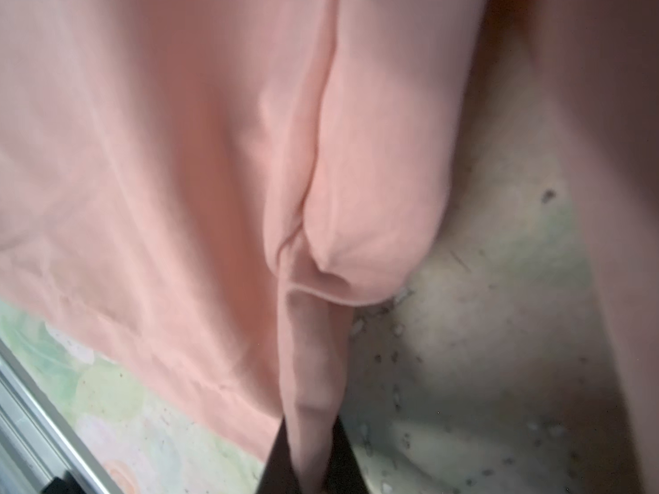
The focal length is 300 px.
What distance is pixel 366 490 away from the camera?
0.06m

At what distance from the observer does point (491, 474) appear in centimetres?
8.1

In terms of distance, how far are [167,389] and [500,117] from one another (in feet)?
0.46

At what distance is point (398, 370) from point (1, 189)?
17.9 cm

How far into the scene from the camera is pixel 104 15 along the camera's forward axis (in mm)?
67

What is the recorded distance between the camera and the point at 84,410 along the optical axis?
147 mm

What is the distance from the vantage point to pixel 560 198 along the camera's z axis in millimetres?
65

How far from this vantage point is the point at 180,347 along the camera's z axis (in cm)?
10.7

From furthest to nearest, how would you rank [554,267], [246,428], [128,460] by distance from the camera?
1. [128,460]
2. [246,428]
3. [554,267]

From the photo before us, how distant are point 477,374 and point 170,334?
0.10 metres

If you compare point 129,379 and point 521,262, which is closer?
point 521,262

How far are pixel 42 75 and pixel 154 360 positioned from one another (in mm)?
102

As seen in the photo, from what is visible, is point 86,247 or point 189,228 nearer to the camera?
point 189,228

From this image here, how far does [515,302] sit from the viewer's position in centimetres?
7.2

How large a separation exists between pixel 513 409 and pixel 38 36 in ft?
0.55

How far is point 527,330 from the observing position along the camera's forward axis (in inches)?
2.83

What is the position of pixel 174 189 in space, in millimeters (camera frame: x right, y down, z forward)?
(-41, -14, 76)

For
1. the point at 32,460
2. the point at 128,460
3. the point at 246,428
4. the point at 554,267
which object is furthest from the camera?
the point at 32,460

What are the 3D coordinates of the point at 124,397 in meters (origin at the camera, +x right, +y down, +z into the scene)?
(-0.095, 0.065, 0.131)

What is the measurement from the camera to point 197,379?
110 millimetres

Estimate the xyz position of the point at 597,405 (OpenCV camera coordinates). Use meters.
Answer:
(0.058, 0.032, 0.070)

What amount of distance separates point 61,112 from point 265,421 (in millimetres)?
120
